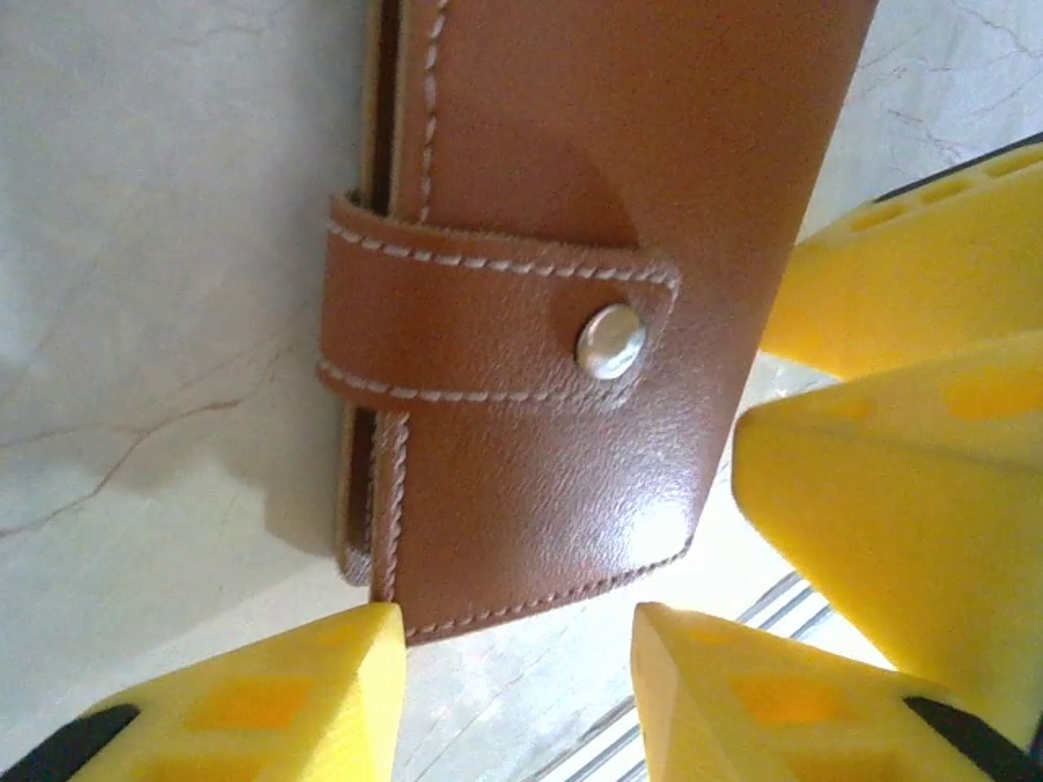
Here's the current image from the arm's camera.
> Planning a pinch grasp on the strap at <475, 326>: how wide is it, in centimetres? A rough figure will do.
About 2 centimetres.
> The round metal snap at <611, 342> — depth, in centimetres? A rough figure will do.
About 8 centimetres.
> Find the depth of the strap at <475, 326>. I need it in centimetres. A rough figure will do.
About 7 centimetres.
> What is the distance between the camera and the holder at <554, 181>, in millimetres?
About 70 millimetres.
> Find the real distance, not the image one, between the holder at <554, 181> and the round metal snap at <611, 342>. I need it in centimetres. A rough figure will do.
About 2 centimetres.
